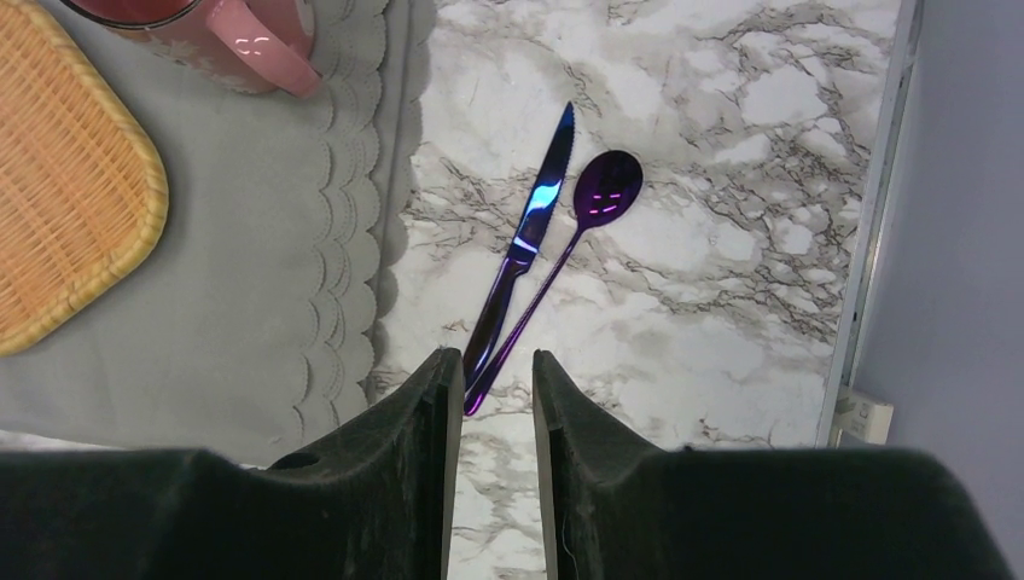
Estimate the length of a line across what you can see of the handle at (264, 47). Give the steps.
True size ≈ 1.9 cm
Opposite edges: (248, 65), (276, 35)
Size in the image = √((276 - 248)² + (65 - 35)²) = 41 px
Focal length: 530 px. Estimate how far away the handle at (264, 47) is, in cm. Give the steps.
Distance = focal length × true size / size in the image = 530 × 1.9 / 41 = 24.6 cm
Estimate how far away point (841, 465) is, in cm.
3.3
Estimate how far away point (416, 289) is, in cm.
36.6
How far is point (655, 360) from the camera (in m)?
0.376
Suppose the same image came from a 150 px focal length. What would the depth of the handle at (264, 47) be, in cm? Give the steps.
Distance = focal length × true size / size in the image = 150 × 1.9 / 41 = 7.0 cm
